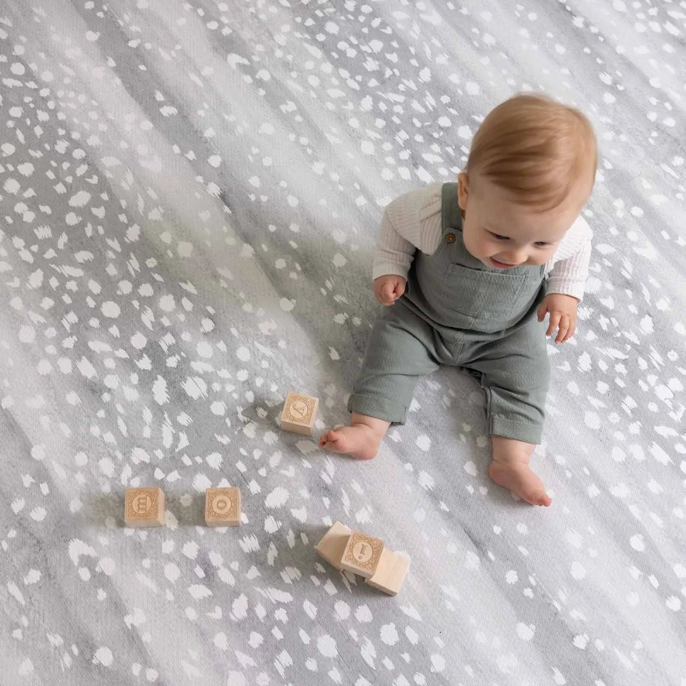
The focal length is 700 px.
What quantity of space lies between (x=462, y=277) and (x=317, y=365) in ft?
0.88

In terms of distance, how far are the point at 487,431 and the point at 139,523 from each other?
50cm

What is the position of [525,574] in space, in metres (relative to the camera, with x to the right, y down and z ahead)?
(0.25, 0.32, 0.95)

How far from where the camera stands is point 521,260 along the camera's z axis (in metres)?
0.81

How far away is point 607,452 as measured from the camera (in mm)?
1039

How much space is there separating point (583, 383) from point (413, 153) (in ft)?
1.62

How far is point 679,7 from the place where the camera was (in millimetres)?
1434

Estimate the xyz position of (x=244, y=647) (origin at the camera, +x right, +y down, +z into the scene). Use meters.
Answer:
(-0.13, 0.39, 0.89)

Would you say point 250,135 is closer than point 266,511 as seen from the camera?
No

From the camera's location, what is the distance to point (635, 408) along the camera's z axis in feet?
3.52

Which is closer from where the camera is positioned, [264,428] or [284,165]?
[264,428]

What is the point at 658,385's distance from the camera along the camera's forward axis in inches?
43.0

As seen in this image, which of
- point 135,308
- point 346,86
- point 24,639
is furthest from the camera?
point 346,86

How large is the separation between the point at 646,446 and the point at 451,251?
440 millimetres

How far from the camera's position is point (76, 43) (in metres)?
1.25

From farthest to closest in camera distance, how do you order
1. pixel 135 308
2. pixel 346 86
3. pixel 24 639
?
pixel 346 86, pixel 135 308, pixel 24 639

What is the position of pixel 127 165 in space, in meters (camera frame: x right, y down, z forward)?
(-0.36, -0.30, 1.16)

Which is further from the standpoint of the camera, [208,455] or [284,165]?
[284,165]

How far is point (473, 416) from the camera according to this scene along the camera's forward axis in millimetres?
1041

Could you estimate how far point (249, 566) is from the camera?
3.04 ft

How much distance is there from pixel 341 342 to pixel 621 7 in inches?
37.6

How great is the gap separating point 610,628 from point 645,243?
63cm

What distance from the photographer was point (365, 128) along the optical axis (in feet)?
4.08
